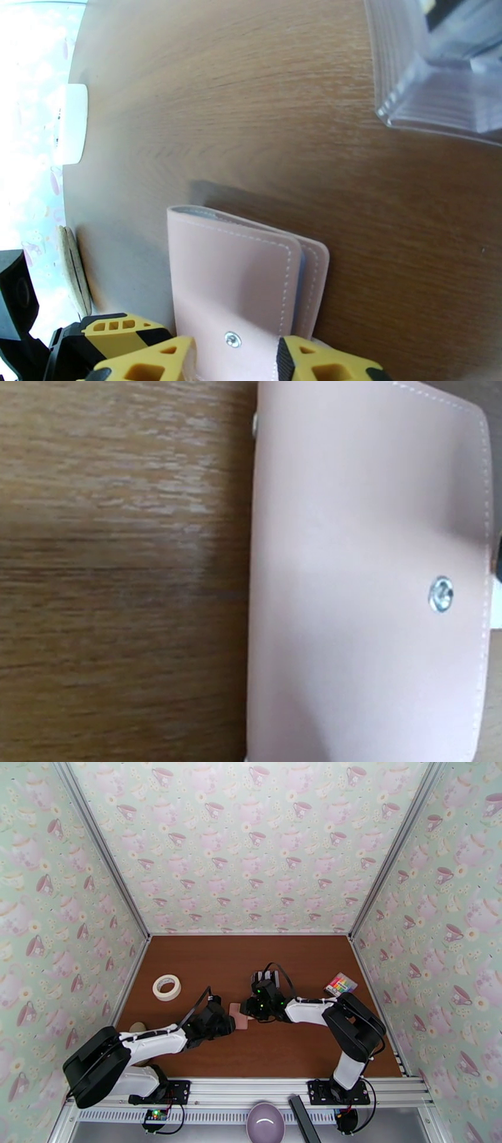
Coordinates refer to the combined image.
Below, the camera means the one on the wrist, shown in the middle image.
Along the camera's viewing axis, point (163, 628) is 101 mm out.
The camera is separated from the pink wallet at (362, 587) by 100 mm.
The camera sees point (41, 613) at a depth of 90 mm.
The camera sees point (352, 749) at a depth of 100 mm.
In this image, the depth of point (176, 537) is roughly 102 mm.
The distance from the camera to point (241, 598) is 107 mm.
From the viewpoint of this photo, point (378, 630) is 102 mm away.
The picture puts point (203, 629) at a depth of 104 mm.
